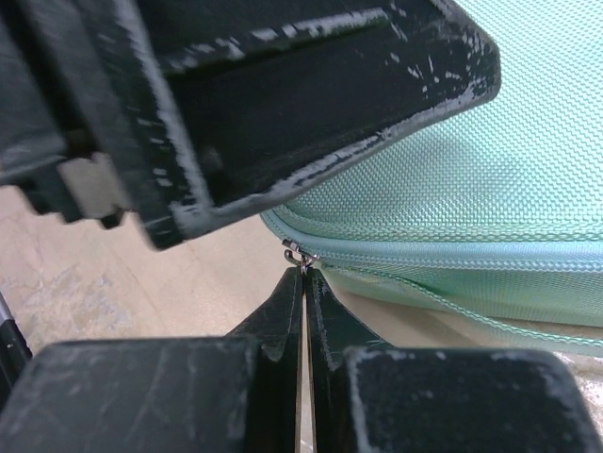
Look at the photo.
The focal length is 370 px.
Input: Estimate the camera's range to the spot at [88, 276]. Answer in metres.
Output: 0.292 m
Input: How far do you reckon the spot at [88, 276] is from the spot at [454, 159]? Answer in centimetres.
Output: 28.9 cm
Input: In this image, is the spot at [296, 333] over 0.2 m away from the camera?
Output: No
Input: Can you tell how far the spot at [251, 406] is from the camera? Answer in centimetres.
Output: 3.5 cm
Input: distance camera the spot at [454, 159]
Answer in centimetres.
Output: 11.2 cm
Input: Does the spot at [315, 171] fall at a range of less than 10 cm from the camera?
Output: Yes
